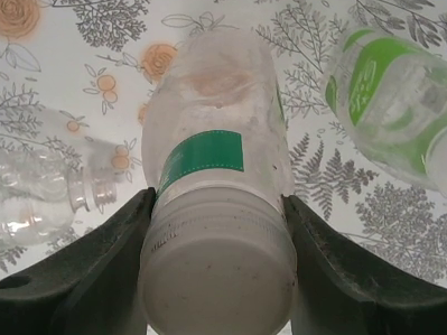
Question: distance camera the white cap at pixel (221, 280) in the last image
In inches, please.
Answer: 4.3

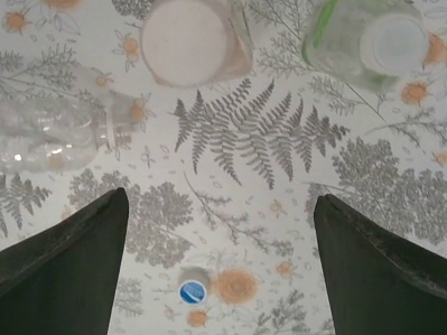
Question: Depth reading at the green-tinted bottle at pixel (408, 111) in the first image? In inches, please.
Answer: 7.4

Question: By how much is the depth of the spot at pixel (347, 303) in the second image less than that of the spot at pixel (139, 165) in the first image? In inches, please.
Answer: 8.6

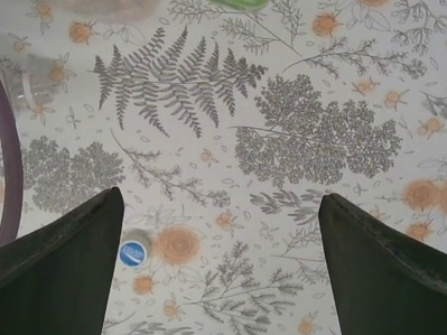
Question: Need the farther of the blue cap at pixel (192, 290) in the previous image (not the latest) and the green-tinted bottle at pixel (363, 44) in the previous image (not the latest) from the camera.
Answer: blue cap

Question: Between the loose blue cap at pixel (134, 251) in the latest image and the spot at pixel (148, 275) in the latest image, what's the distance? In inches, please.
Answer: 1.4

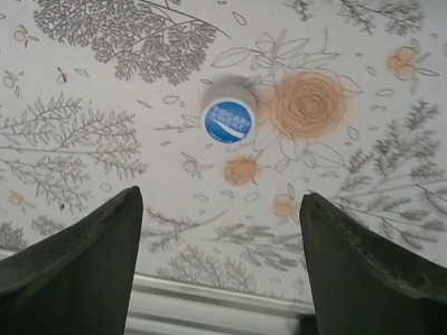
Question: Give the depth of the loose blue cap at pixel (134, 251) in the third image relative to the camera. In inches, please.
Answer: 16.7

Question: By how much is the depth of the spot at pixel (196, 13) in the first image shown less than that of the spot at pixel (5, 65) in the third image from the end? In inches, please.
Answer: 4.4

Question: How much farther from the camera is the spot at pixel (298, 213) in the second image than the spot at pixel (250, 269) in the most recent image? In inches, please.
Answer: 4.7

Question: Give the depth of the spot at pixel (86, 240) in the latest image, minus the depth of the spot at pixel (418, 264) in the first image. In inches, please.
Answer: -10.6

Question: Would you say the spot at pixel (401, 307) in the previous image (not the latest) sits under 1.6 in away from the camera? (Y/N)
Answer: N.

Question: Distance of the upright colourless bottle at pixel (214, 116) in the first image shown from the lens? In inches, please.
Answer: 6.3

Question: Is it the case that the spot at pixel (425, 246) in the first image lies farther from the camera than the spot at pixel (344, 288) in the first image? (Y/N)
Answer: Y.

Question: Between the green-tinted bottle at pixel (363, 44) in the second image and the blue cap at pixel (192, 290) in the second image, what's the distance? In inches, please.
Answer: 11.7

